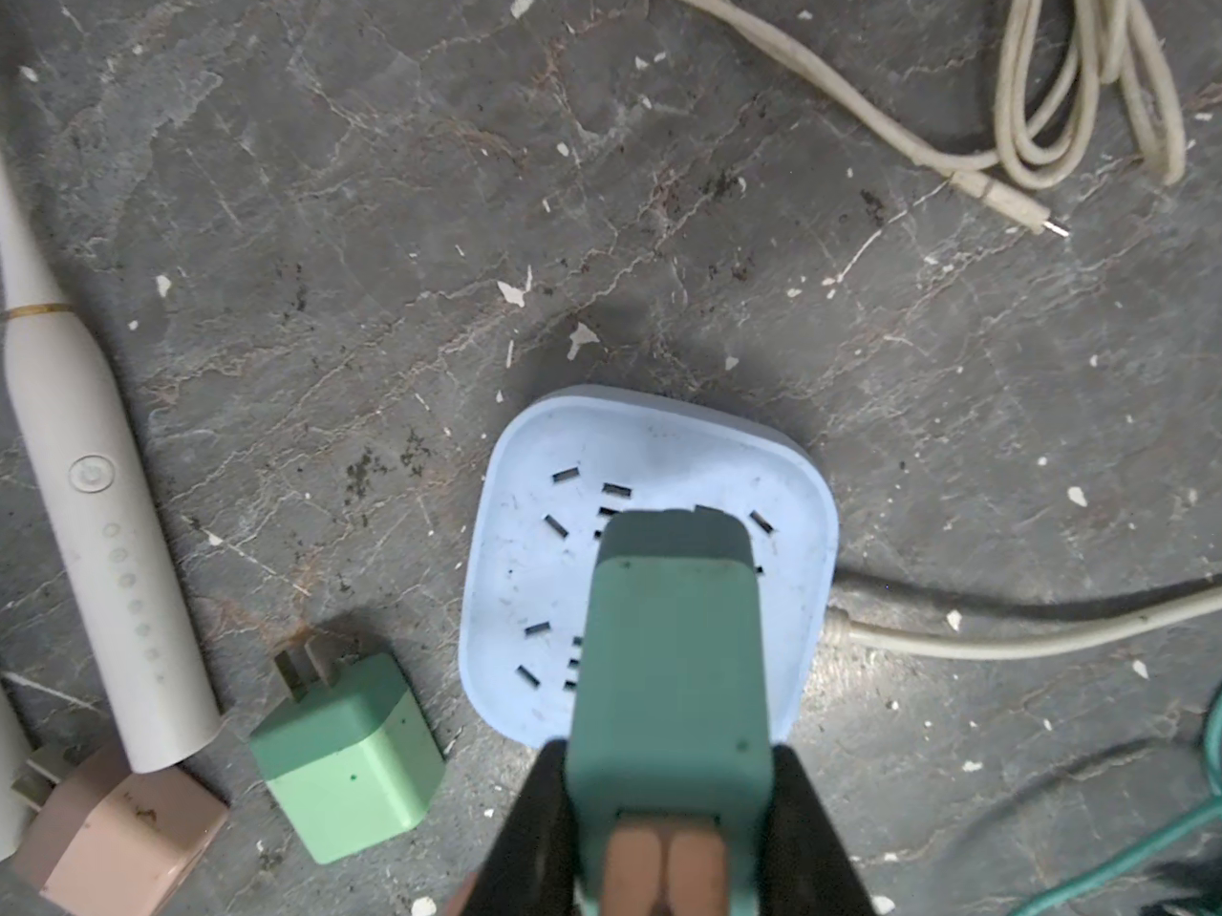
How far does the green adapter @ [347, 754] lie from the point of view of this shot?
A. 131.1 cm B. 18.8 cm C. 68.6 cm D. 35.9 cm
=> B
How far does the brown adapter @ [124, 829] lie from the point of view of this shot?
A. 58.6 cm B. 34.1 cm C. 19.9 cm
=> C
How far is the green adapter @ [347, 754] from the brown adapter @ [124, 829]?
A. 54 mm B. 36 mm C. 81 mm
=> C
